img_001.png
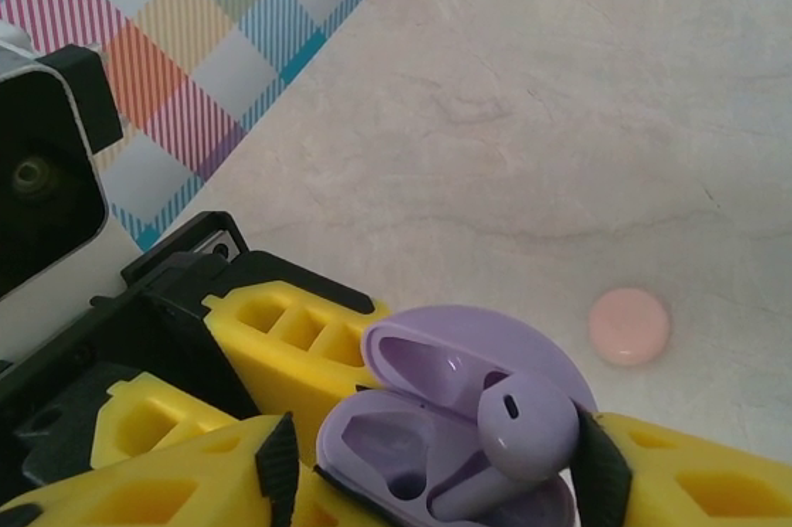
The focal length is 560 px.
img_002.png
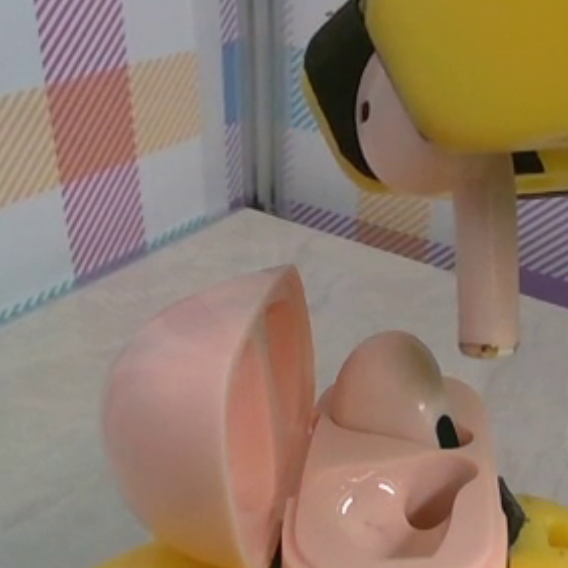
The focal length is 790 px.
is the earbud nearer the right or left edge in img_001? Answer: Right
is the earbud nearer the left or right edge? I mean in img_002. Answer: Right
